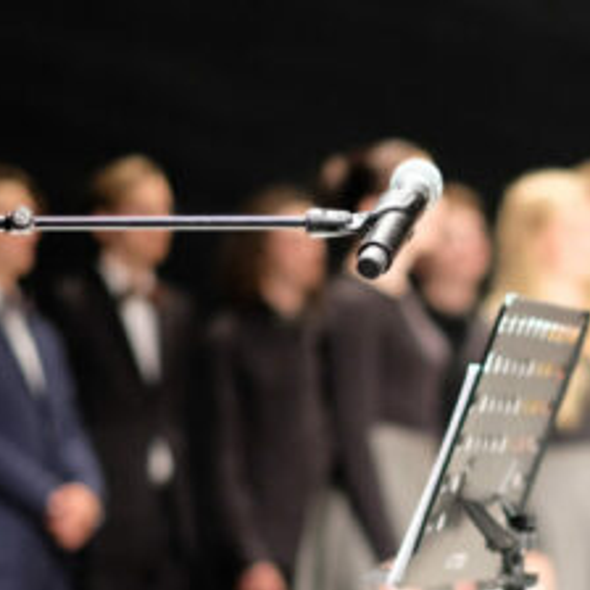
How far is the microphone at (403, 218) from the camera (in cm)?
533.6
